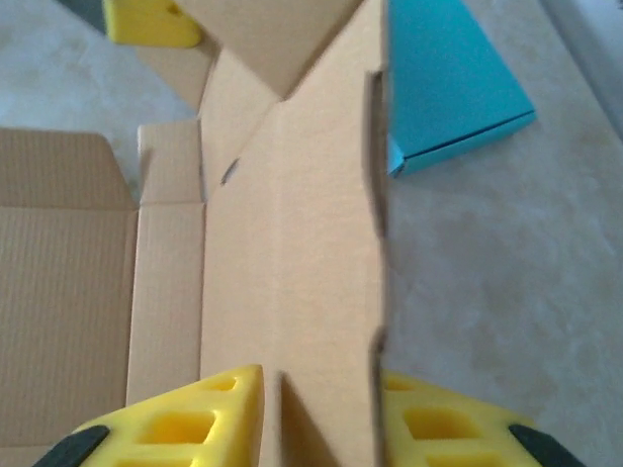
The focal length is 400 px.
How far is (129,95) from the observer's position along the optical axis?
1.005 feet

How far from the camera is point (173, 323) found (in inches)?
9.06

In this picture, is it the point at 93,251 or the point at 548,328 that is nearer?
the point at 93,251

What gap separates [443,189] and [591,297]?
0.143 metres

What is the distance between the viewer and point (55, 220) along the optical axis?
0.242 m

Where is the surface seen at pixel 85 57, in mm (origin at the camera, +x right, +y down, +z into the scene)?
(-179, -140, 311)

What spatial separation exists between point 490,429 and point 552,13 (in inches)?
19.51

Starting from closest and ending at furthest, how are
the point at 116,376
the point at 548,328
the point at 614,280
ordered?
the point at 116,376 < the point at 548,328 < the point at 614,280

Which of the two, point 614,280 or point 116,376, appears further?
point 614,280

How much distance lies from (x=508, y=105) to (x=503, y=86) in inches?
0.72

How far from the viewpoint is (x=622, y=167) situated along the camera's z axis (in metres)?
0.358

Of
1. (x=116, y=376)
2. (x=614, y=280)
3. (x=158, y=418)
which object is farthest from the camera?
(x=614, y=280)

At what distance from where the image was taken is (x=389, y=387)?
0.080 m

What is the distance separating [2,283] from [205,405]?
23.1 cm

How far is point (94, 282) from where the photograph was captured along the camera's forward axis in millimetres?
244

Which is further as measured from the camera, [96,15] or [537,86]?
[537,86]

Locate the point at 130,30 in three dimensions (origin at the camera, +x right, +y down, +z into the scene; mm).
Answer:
(-73, -83, 160)

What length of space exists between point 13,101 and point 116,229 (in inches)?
5.65

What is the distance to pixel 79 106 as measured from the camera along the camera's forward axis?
297 mm

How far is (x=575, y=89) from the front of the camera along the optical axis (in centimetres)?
37.9

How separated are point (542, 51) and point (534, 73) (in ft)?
0.105

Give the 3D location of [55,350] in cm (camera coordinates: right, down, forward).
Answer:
(-15.1, 6.9, 23.0)

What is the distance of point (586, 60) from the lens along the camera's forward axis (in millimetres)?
401
